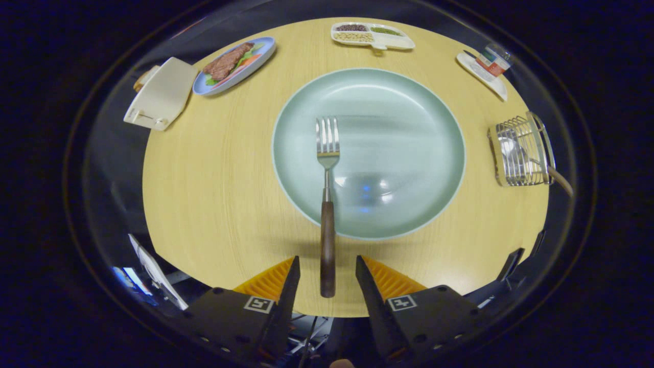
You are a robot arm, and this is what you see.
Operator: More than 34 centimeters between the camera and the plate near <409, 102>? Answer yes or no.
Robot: No
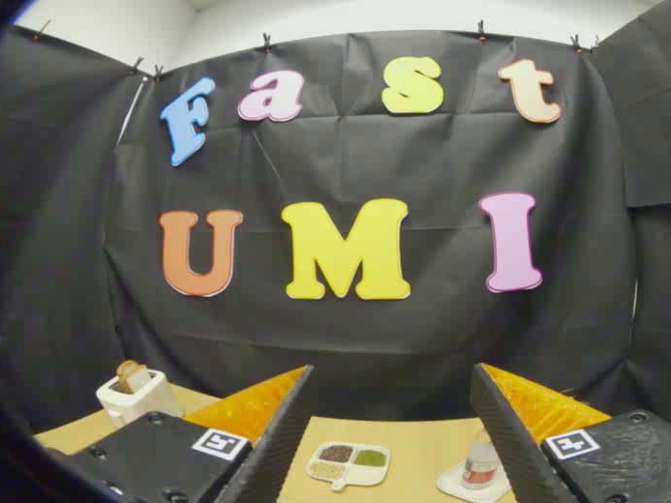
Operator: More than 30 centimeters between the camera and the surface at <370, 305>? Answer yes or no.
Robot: Yes
